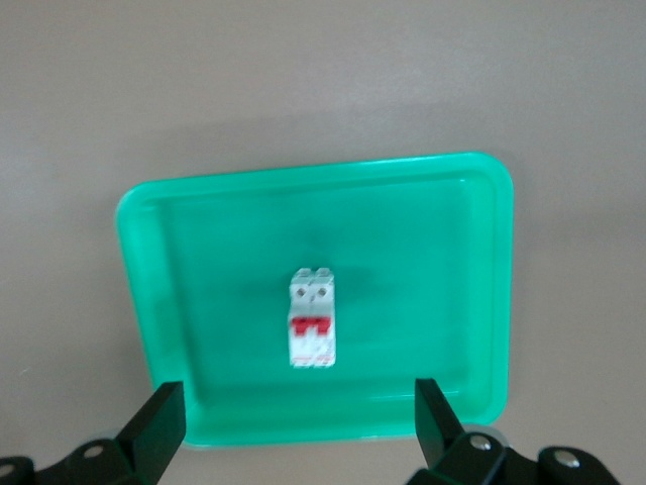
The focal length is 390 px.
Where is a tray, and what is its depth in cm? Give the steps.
Pixel: (424, 284)
Opposite edges: (137, 320), (510, 288)
Span in the image = sqrt((510 - 137)**2 + (320 - 288)**2) = 374 px
Real span ~ 33.6 cm
Distance = focal length * real span / span in the image = 390 * 33.6 / 374 = 35.0 cm
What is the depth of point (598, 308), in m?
0.367
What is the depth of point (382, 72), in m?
0.320
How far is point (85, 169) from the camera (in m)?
0.345
